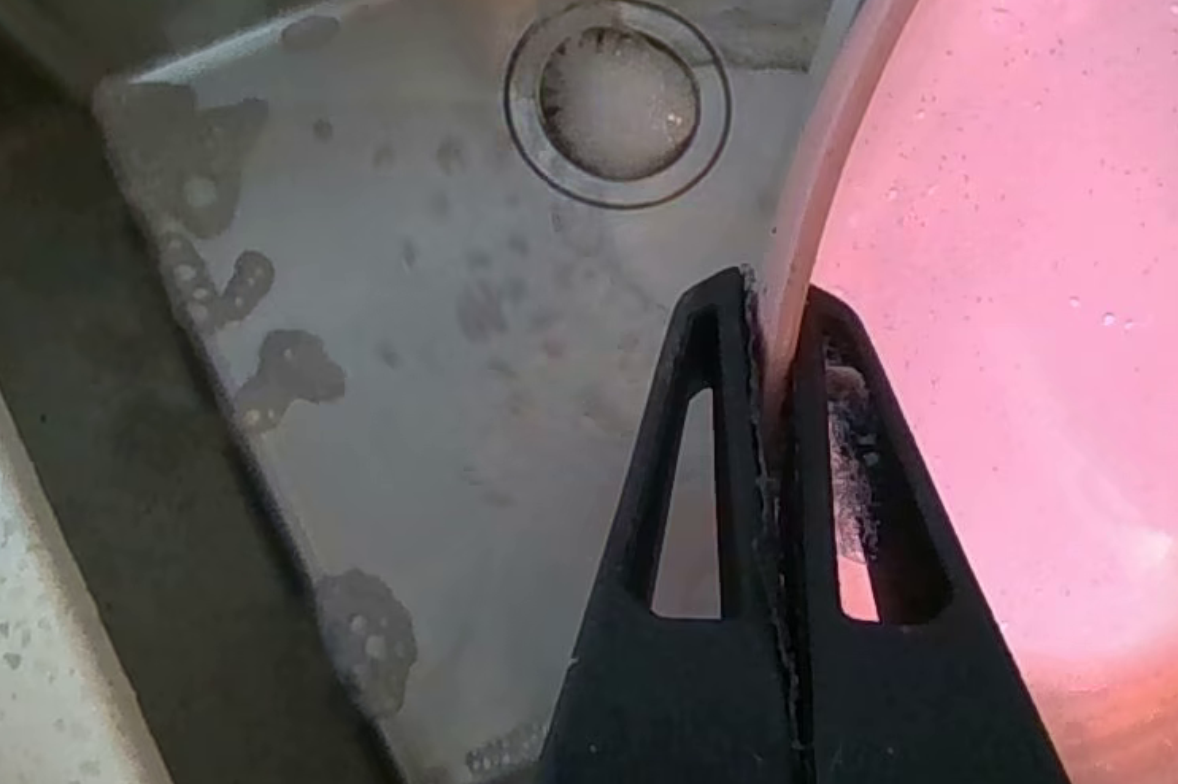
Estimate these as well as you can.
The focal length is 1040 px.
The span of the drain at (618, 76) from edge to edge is 12 cm.
